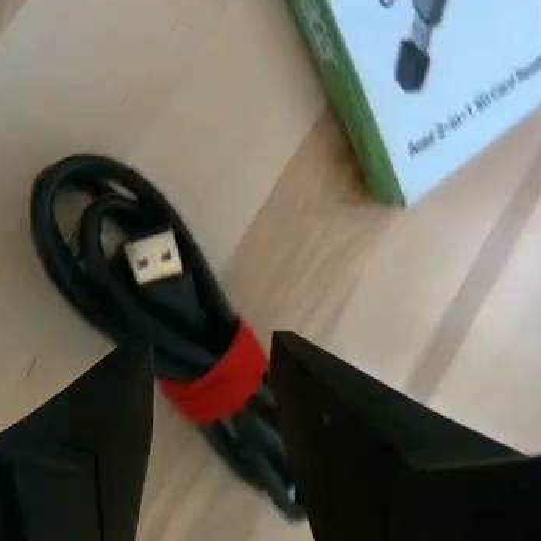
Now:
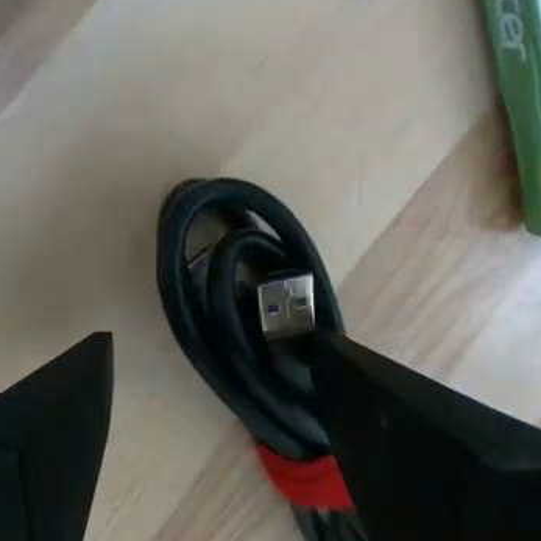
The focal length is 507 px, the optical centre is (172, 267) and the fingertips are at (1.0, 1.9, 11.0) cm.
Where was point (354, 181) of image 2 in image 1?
[224, 178]
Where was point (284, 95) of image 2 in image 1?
[153, 115]
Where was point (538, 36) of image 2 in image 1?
[342, 48]
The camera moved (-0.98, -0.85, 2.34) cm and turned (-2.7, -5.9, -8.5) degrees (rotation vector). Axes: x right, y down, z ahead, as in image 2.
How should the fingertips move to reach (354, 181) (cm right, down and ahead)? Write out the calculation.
In image 1: (224, 178)
Lens distortion: small
Corrected for the turn = (224, 178) rotated by (2.7, 5.9, 8.5) degrees = (293, 164)
Shift in x = 293 - 354 = -61 px
Pixels from centre = 293 - 172 = 121 px
Depth = (focal length * move right - pixels from centre * move ahead) / shift = (507 * (-0.98) - 121 * 2.34) / (-61) = (-496.86 - 283.14) / (-61) = -780 / (-61) = 12.8 cm
Right of the camera = (x - centre x) * depth / focal length = (354 - 172) * 12.8 / 507 = 4.6 cm
Down from the camera = (y - centre y) * depth / focal length = (181 - 267) * 12.8 / 507 = -2.2 cm
From the fingertips = (right, down, depth) - fingertips = (4.6, -2.2, 12.8) - (1.0, 1.9, 11.0) = (3.6, -4.1, 1.8) cm
Is that point where the fingertips would close? no
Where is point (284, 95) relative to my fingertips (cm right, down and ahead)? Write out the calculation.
In image 1: (153, 115)
Lens distortion: small
Corrected for the turn = (153, 115) rotated by (2.7, 5.9, 8.5) degrees = (230, 91)
Shift in x = 230 - 284 = -54 px
Pixels from centre = 230 - 172 = 58 px
Depth = (focal length * move right - pixels from centre * move ahead) / shift = (507 * (-0.98) - 58 * 2.34) / (-54) = (-496.86 - 135.72) / (-54) = -632.58 / (-54) = 11.7 cm
Right of the camera = (x - centre x) * depth / focal length = (284 - 172) * 11.7 / 507 = 2.6 cm
Down from the camera = (y - centre y) * depth / focal length = (95 - 267) * 11.7 / 507 = -4.0 cm
From the fingertips = (right, down, depth) - fingertips = (2.6, -4.0, 11.7) - (1.0, 1.9, 11.0) = (1.6, -5.9, 0.7) cm
Is that point where the fingertips would close? no
